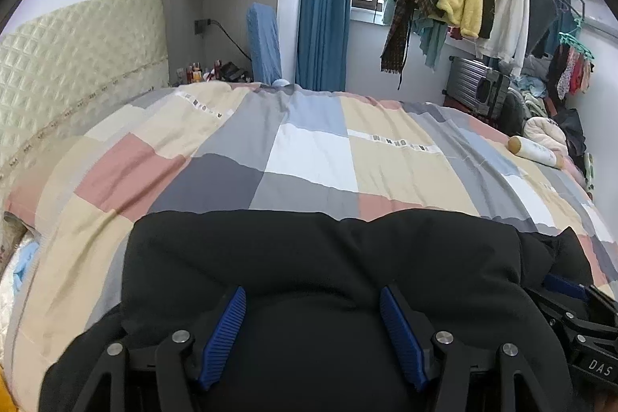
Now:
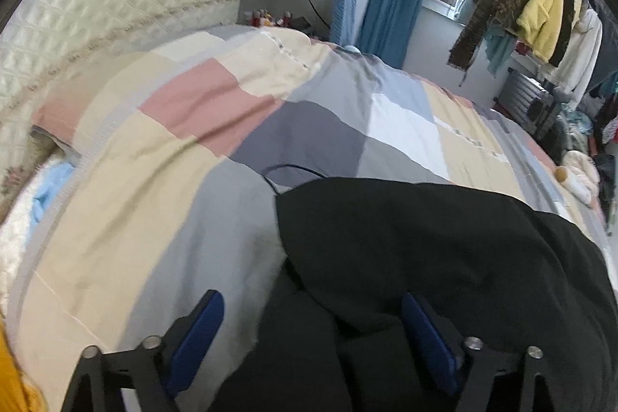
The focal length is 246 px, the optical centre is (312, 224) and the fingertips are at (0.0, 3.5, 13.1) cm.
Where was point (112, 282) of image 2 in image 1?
[66, 330]
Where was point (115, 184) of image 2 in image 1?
[64, 257]
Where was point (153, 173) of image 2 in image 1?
[87, 245]
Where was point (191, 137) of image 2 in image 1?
[111, 210]
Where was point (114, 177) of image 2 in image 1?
[63, 251]
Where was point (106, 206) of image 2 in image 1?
[58, 275]
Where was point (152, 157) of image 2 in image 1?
[87, 232]
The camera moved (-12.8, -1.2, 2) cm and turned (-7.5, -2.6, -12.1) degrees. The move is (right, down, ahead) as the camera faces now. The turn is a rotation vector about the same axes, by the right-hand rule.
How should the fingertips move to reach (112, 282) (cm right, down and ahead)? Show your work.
Same point in image 1: (66, 330)
Lens distortion: too large to triangulate
Estimated depth ~ 16.1 cm
Right of the camera ~ -17.9 cm
Down from the camera ~ 5.2 cm
Offset = (right, down, depth) - fingertips = (-17.9, 5.2, 16.1) - (0.0, 3.5, 13.1) = (-17.9, 1.7, 3.0) cm
Would the fingertips close on that exact spot? no
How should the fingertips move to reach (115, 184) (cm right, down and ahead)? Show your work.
Same point in image 1: (64, 257)
Lens distortion: too large to triangulate
Estimated depth ~ 20.8 cm
Right of the camera ~ -22.2 cm
Down from the camera ~ -4.5 cm
Offset = (right, down, depth) - fingertips = (-22.2, -4.5, 20.8) - (0.0, 3.5, 13.1) = (-22.2, -8.0, 7.7) cm
Would the fingertips close on that exact spot? no
